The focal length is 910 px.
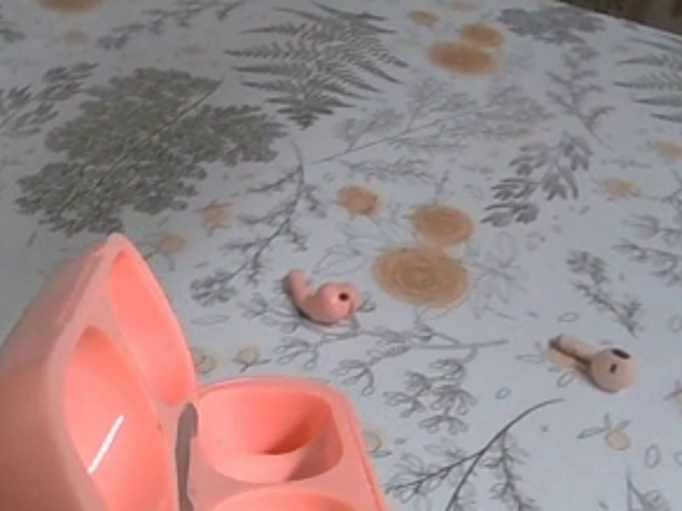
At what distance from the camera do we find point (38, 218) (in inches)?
14.71

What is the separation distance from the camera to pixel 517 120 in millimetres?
503

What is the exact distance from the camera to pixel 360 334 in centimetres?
34.6

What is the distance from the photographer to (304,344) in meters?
0.337

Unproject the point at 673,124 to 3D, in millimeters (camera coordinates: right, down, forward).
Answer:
(184, -72, 523)

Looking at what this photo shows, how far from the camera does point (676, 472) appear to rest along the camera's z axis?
315mm

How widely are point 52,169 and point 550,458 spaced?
0.246 metres

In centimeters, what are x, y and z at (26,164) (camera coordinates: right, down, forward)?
(-14.2, -4.1, 40.2)

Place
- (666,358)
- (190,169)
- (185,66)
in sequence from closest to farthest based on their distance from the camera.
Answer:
(666,358)
(190,169)
(185,66)

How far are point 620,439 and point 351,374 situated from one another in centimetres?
9.6

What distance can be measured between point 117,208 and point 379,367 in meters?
0.136

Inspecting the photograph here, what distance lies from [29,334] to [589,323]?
32.5 cm

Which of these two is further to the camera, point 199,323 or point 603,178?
point 603,178

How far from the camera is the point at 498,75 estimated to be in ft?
1.781

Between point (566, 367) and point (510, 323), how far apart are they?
2.9 centimetres

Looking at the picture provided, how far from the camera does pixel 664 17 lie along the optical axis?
68.9cm

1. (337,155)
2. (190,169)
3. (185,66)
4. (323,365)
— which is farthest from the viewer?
(185,66)

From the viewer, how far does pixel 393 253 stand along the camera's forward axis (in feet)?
1.282

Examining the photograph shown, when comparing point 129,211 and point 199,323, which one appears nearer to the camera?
point 199,323

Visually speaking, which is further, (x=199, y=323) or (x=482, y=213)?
(x=482, y=213)

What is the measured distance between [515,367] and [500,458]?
0.047m

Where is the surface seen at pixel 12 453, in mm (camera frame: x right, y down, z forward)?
(-22, 13, 58)

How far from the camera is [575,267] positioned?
1.320ft
